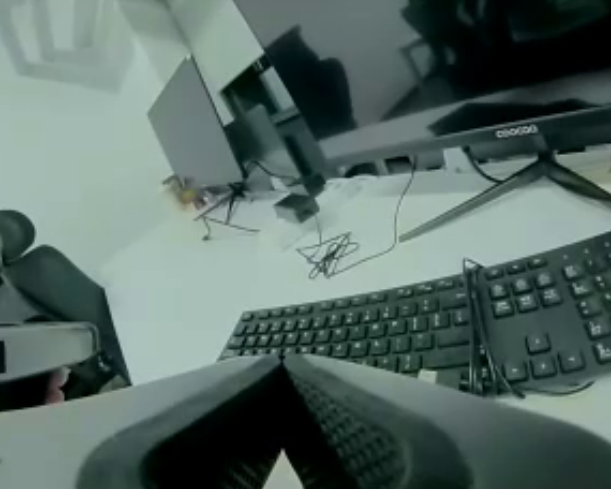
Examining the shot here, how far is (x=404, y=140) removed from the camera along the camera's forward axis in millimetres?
395

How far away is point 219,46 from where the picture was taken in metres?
1.162

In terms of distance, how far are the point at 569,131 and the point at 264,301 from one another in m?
0.440

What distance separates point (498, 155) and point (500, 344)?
0.344m

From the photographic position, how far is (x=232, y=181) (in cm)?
88.8

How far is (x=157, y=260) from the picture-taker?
3.205 feet

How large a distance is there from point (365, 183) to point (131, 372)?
0.572 meters

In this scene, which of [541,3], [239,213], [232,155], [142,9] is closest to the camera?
[541,3]

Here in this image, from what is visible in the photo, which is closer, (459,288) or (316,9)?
(459,288)

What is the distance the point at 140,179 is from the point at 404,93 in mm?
2039

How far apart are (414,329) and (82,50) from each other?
7.915 ft

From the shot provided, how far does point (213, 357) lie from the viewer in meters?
0.432

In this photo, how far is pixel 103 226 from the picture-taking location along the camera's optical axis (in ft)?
6.215

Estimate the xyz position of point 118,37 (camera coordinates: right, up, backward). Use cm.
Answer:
(-95.1, 102.3, -127.1)

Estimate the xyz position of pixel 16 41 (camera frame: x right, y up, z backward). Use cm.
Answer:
(-185.3, 121.6, -134.6)

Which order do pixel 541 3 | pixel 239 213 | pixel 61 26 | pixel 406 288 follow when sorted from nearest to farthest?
pixel 541 3 < pixel 406 288 < pixel 239 213 < pixel 61 26

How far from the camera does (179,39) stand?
1251 mm

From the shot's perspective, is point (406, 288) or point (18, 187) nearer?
point (406, 288)

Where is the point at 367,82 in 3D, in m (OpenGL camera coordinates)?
(0.080, 0.200, -0.368)

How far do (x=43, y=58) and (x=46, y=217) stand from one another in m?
1.034

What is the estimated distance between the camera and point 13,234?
778mm

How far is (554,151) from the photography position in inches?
13.90

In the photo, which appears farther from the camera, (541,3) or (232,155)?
(232,155)
